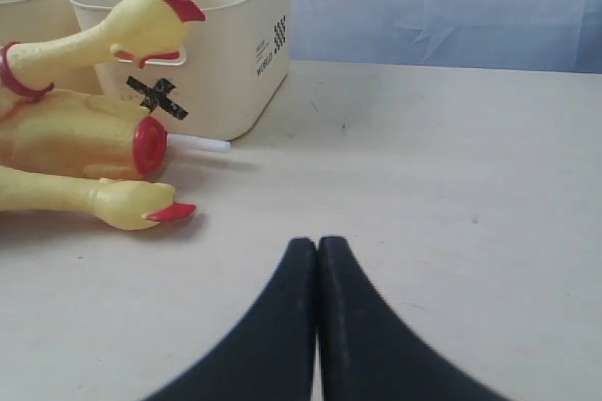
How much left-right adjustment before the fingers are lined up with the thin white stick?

5.3 inches to the left

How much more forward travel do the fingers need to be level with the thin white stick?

approx. 14.6 inches

